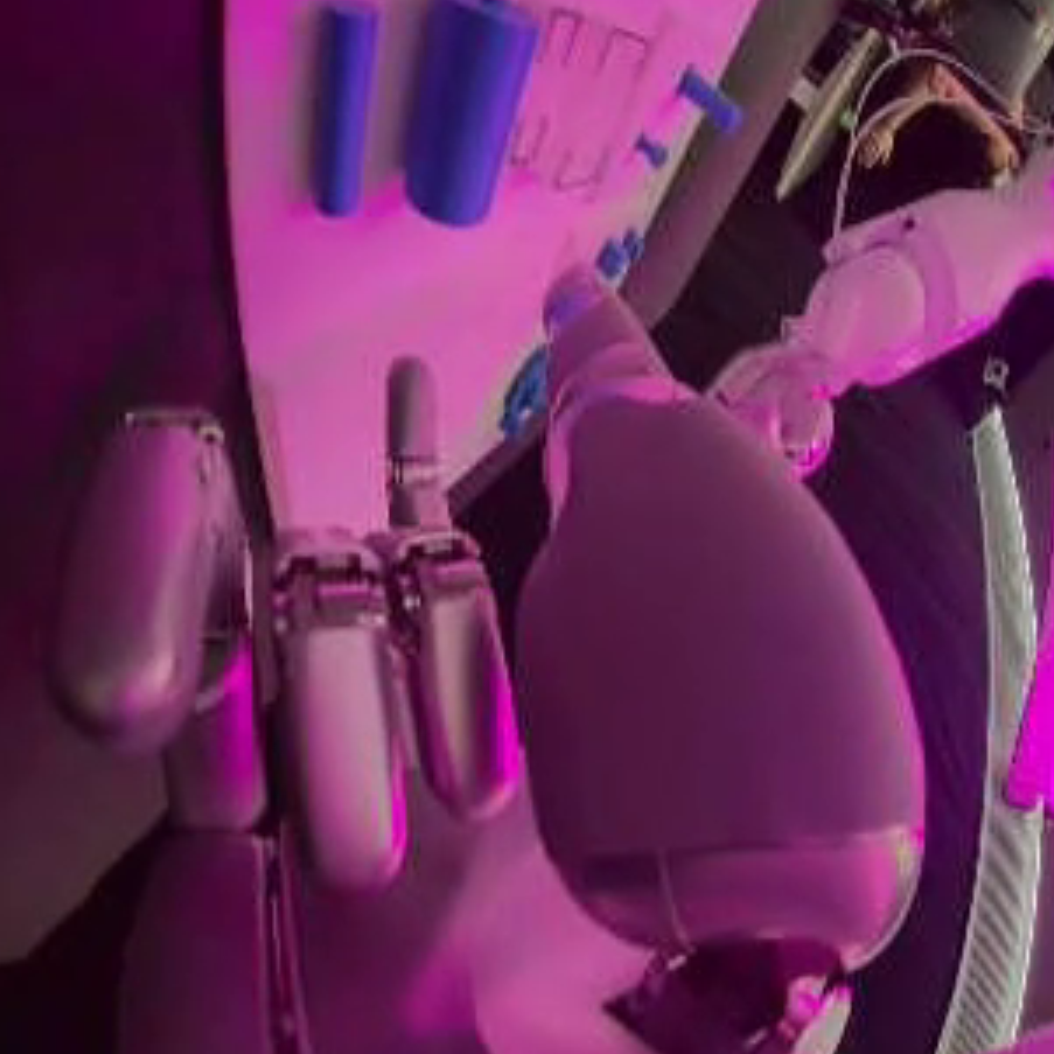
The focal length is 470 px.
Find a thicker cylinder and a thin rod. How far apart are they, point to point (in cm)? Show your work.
Thicker cylinder: pixel (467, 103), depth ≈ 11.7 cm
Thin rod: pixel (344, 103), depth ≈ 9.9 cm
Difference in the image plane ≈ 3.1 cm
Depth difference = 11.7 − 9.9 = 1.8 cm
Straight-line distance = √(difference in the image plane² + depth difference²) = √(3.1² + 1.8²) = 3.6 cm
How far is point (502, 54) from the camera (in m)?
0.108
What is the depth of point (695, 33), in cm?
23.4
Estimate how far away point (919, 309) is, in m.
0.292
